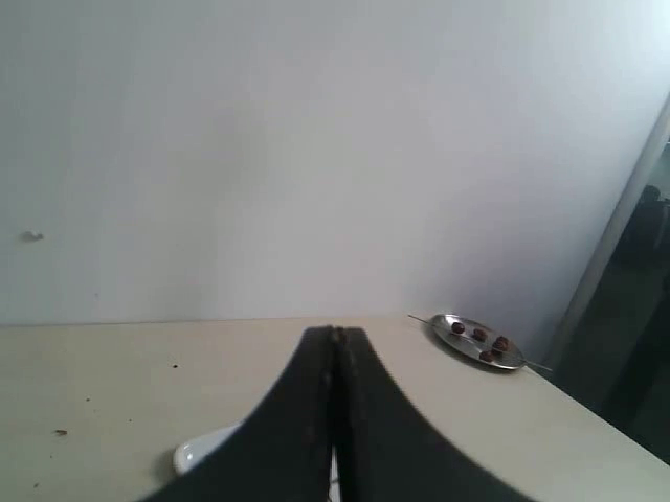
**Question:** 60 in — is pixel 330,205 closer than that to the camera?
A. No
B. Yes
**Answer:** B.

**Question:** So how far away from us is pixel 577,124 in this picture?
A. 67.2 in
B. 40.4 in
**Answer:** B.

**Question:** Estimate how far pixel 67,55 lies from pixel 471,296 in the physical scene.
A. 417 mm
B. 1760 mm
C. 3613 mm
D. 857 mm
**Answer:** D.

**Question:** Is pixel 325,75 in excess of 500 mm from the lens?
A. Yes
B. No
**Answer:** A.

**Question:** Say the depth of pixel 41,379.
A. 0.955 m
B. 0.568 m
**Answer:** B.

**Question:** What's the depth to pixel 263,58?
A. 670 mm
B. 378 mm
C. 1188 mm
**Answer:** A.

